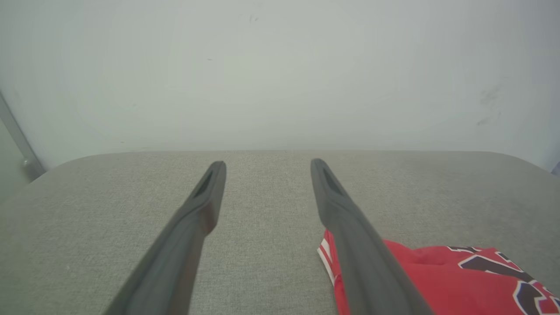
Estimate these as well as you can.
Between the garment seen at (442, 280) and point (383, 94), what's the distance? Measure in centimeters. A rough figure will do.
Close to 52 centimetres.
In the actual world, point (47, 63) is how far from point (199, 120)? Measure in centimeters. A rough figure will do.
~38 centimetres
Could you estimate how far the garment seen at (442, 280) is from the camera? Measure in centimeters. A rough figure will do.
Roughly 19 centimetres from the viewpoint.
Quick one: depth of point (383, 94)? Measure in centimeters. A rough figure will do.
Maybe 60 centimetres.
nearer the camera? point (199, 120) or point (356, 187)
Point (356, 187), I think.
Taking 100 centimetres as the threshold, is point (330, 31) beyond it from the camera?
Nope
